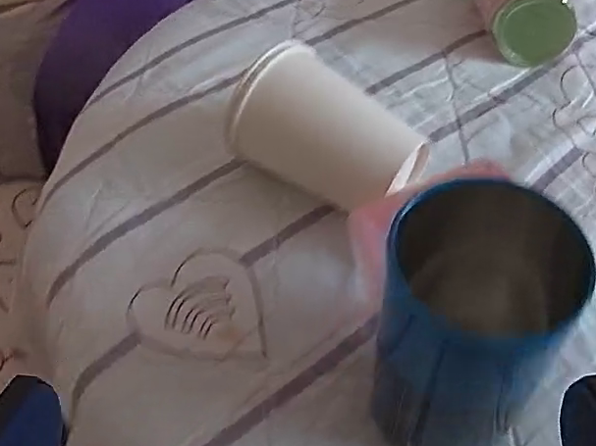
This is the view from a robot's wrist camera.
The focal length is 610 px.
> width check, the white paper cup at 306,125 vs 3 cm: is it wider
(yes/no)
Yes.
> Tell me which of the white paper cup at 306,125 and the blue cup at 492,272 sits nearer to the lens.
blue cup
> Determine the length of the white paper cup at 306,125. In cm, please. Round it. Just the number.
10
